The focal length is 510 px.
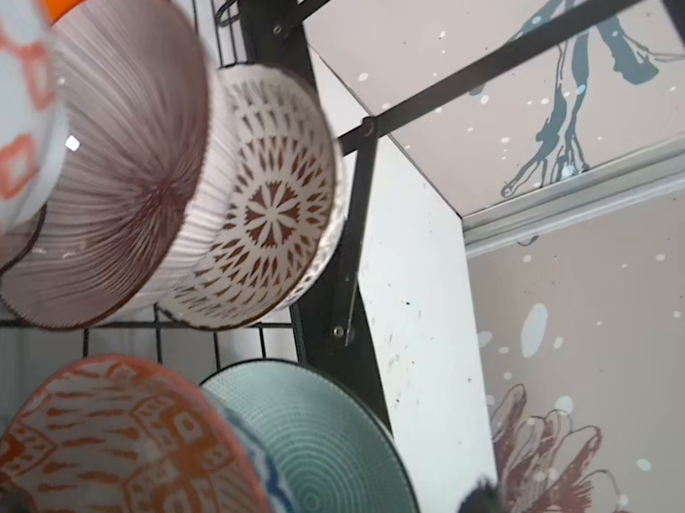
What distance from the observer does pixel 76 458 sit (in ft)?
0.562

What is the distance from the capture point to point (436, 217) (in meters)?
0.643

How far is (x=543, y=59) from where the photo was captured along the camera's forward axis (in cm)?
58.1

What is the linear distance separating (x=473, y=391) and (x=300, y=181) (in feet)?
1.306

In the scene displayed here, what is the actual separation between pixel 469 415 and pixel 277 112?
404 mm

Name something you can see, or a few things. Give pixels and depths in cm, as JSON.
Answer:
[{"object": "pale teal bowl", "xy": [351, 501], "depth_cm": 19.3}]

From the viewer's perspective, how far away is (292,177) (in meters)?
0.246

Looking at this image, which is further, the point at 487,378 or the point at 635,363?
the point at 487,378

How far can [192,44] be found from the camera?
151 millimetres

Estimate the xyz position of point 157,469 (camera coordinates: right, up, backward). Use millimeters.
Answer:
(-67, -72, -181)

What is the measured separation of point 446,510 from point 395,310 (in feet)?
0.506

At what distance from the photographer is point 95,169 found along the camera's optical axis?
204 millimetres

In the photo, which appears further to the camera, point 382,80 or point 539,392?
point 539,392

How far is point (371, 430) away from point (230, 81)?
0.150 m

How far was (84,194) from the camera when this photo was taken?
202 millimetres

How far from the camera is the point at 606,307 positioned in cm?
64.8

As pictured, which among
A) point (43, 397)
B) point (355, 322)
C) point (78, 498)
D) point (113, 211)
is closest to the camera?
point (43, 397)

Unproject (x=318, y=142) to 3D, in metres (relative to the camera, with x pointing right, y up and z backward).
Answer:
(-0.011, 0.044, -0.211)
